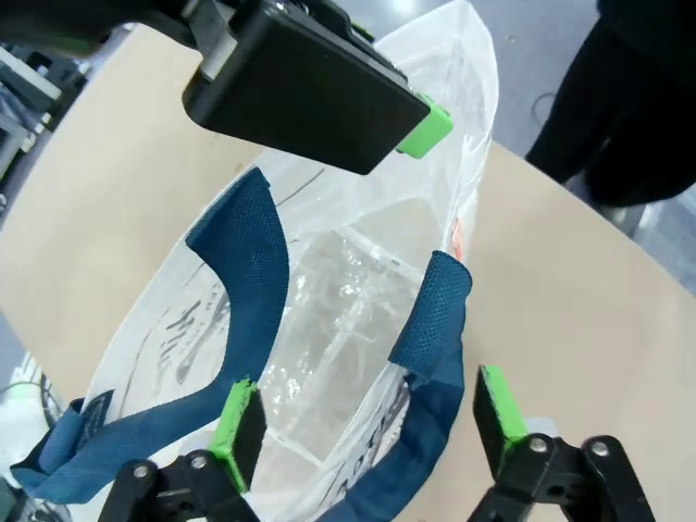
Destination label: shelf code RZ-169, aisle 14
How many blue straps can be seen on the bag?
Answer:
Two straps
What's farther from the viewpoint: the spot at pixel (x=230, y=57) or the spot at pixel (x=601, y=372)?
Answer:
The spot at pixel (x=601, y=372)
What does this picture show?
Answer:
Black gripper parts with green pads are around an open white bag with blue handles on a light tan table, with a person in dark clothing standing nearby.
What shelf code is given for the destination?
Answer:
RZ-169
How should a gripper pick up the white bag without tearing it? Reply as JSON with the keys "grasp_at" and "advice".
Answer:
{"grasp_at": "the blue fabric handles", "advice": "Close firmly on the handles, lift slowly and avoid pinching the thin sides of the bag."}
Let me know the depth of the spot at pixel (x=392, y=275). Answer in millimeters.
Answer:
385mm
